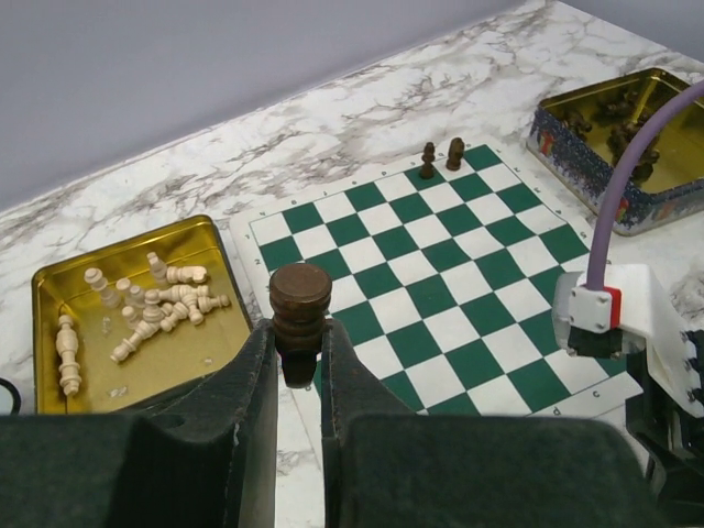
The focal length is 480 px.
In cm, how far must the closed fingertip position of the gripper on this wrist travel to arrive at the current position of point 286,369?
1.5

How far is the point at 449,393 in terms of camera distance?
0.389 m

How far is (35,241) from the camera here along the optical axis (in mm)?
510

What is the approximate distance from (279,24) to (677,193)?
0.484 meters

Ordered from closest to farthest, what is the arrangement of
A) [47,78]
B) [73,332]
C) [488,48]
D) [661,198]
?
[73,332], [661,198], [47,78], [488,48]

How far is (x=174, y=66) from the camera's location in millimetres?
562

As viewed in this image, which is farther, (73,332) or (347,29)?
(347,29)

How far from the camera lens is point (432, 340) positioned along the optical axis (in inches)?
16.51

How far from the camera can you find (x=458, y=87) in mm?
663

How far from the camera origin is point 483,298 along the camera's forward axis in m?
0.444

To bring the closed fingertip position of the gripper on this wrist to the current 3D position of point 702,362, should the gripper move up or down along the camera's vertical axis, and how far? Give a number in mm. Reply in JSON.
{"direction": "down", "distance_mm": 30}

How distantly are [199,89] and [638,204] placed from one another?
0.510 meters

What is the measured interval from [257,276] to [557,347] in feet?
0.916

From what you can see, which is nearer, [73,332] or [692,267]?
[73,332]

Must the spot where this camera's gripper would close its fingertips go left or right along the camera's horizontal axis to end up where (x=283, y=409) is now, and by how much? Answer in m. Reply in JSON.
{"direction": "left", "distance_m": 0.041}

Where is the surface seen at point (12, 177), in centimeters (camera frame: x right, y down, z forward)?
(-39.8, -10.1, 53.4)

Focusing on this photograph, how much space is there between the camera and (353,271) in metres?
0.469

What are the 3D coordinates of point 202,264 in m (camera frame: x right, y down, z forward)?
(-0.152, 0.001, 0.476)

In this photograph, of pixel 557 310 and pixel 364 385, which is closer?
pixel 364 385

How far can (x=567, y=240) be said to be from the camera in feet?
1.588

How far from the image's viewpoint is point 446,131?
603 mm

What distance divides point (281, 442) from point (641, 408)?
24.5 centimetres

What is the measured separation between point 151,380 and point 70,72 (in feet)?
1.153

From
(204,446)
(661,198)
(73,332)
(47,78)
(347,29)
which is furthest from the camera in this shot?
(347,29)

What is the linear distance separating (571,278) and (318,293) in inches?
7.45

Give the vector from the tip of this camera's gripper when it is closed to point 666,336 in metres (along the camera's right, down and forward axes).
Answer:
(0.169, 0.015, 0.091)

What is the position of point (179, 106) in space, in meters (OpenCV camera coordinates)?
(-0.220, -0.201, 0.597)
